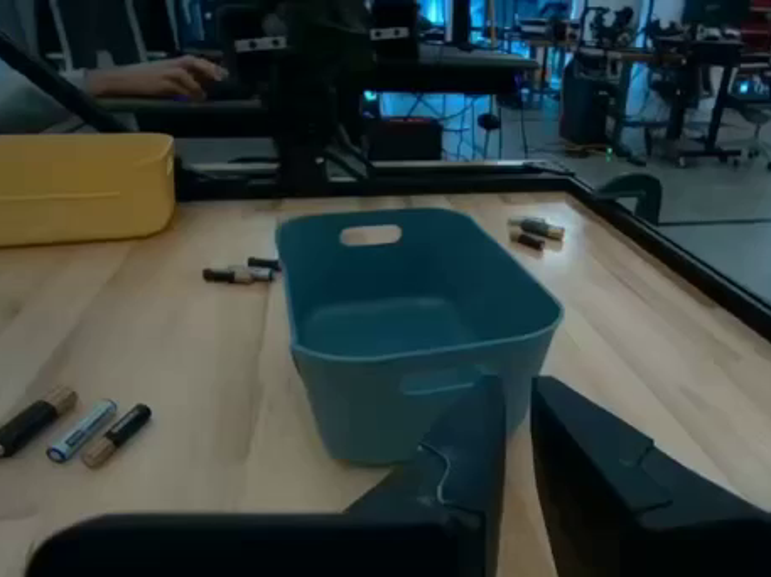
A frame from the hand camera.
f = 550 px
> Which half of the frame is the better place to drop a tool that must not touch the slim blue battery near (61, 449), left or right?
right
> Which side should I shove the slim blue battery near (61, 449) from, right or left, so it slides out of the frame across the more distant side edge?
left
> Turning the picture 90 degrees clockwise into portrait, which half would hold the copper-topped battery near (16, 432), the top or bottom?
top
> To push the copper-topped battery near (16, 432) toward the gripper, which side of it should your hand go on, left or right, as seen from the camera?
left
